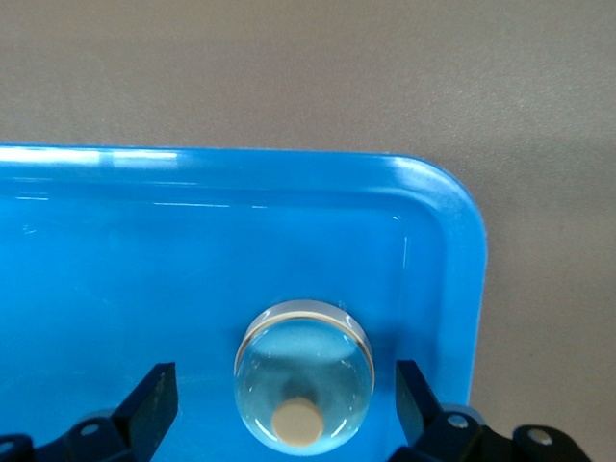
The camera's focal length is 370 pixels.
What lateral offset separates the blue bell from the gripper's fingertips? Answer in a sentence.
The TCP must translate sideways to align with the blue bell, by 0.3 inches right.
